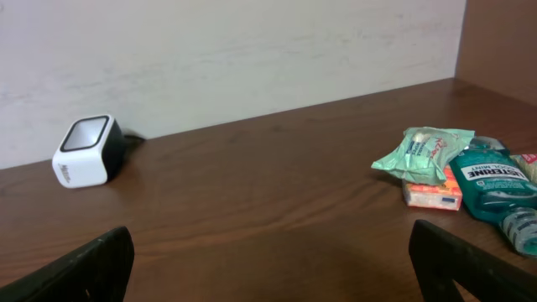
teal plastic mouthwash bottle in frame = yes
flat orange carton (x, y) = (432, 195)
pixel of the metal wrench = not visible
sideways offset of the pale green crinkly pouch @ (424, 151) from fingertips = right: 0.181 m
